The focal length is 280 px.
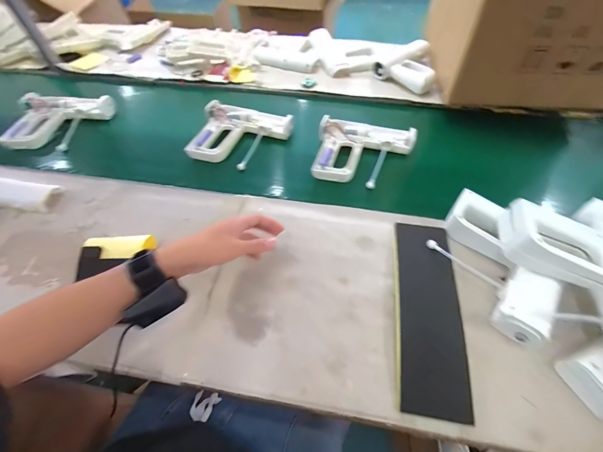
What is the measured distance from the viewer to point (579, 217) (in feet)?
1.623

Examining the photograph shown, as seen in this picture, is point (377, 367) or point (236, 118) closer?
point (377, 367)

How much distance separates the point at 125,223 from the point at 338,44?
81.7 centimetres

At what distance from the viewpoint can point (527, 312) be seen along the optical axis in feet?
1.228

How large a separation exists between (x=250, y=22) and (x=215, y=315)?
1.312 m

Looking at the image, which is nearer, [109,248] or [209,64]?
[109,248]

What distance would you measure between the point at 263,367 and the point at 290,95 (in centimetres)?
71.3

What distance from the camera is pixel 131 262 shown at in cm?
34.2

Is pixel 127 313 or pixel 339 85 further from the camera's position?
pixel 339 85

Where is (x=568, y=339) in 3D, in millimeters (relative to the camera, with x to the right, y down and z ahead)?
(386, 164, 401)

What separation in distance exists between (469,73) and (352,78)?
13.02 inches

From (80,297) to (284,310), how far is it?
10.51 inches

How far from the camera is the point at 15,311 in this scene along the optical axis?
0.309m

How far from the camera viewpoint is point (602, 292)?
1.202 feet

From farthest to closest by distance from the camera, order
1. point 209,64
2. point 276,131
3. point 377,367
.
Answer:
point 209,64, point 276,131, point 377,367

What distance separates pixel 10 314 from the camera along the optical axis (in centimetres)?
30.8

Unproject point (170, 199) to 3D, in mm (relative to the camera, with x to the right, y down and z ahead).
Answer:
(-273, -55, 578)

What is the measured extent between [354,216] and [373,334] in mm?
221

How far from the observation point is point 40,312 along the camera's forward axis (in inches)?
12.45

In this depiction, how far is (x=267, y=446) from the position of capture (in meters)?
0.471

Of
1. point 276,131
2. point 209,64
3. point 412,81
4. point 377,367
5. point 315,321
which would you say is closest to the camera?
point 377,367

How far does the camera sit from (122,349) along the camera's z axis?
41.7 cm

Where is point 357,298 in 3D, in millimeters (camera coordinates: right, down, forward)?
(93, 119, 459)
